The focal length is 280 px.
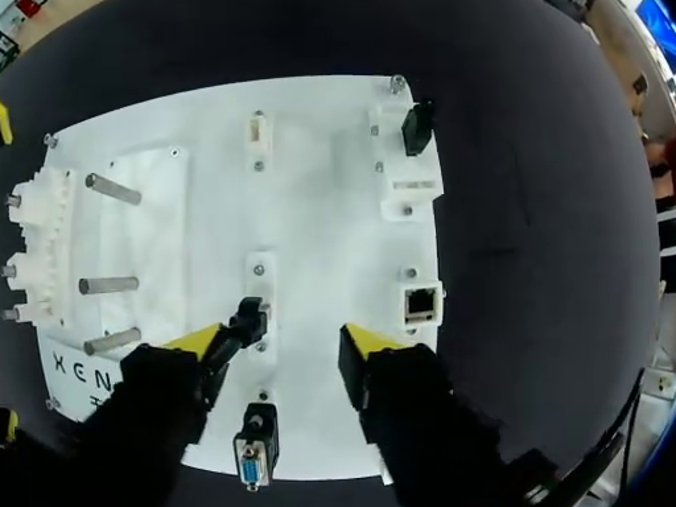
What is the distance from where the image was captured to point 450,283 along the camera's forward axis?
0.153 m

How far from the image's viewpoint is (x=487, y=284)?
0.154 m

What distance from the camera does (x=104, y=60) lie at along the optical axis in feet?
0.462

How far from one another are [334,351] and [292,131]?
0.400ft

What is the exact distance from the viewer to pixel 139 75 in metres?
0.144

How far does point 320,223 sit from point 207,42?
0.546 feet

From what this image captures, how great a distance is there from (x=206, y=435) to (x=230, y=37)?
0.909 ft

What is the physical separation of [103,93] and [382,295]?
262 millimetres

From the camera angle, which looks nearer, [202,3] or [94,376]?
[94,376]

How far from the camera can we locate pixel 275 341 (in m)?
0.138

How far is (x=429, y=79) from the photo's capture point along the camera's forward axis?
159 millimetres

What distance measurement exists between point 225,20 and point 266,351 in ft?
0.796

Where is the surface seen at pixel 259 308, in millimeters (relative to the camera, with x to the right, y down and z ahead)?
(-32, 23, 112)

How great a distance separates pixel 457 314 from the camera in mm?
152

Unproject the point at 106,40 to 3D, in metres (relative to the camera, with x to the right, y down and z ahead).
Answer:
(-0.224, -0.213, 0.141)

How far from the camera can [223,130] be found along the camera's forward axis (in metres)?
0.142

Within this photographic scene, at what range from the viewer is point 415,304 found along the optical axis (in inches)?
5.04

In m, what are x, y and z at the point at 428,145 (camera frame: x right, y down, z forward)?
(0.046, -0.051, 0.125)

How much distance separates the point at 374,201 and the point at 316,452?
0.150 meters
